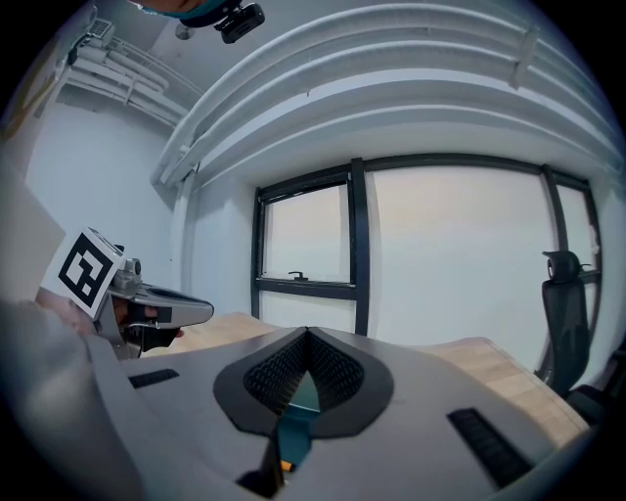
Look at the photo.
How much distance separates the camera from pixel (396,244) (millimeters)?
about 801 mm
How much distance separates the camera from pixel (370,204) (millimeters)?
about 859 mm
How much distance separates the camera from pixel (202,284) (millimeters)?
about 1118 mm
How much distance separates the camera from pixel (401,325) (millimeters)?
about 753 mm
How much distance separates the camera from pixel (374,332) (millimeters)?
about 812 mm
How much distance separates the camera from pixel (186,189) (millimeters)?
about 1088 mm
